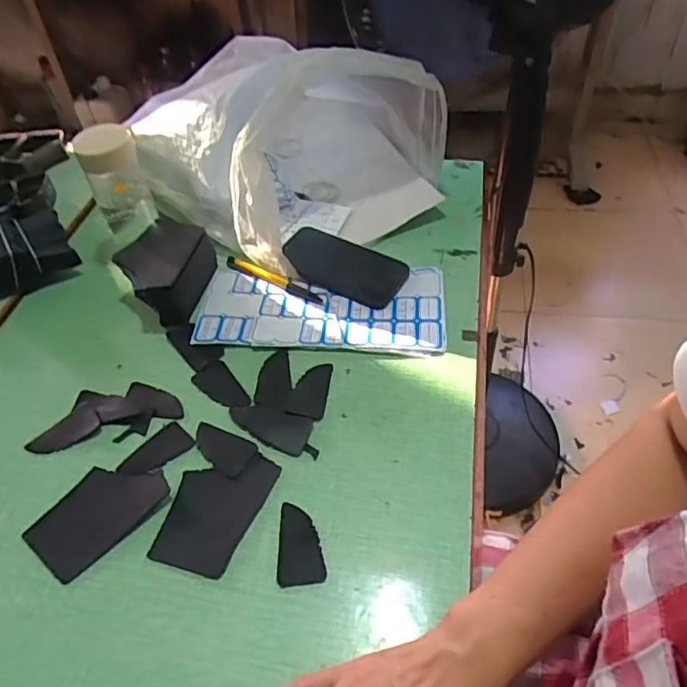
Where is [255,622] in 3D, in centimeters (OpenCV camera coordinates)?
(-6.4, 20.3, 41.7)

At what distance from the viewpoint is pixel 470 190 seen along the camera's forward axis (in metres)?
0.756

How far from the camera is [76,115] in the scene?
2118 mm

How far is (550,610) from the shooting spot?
1.125ft

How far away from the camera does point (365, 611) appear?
1.369 feet

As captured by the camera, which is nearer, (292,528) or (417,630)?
(417,630)

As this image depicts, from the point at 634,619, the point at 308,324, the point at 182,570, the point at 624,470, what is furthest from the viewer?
the point at 308,324

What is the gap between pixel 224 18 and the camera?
1796 mm

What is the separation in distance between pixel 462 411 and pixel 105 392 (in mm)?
345

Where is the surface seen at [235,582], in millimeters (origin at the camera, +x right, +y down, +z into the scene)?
(-82, 182, 437)

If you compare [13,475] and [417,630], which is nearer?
[417,630]

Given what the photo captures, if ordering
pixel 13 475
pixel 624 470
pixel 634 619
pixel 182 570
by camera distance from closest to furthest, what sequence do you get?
pixel 634 619, pixel 624 470, pixel 182 570, pixel 13 475

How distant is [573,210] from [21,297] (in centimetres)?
173.1

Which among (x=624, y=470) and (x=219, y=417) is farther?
(x=219, y=417)

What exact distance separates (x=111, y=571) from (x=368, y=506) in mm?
207

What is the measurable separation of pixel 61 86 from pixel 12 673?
6.914 ft

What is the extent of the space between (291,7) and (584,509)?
5.350ft

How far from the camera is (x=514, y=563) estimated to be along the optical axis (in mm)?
363

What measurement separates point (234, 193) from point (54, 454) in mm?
318

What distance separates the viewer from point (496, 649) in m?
0.334

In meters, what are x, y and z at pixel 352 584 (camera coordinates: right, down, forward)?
(0.007, 0.180, 0.430)

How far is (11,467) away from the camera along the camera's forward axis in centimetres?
51.3

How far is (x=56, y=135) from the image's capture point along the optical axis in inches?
32.56
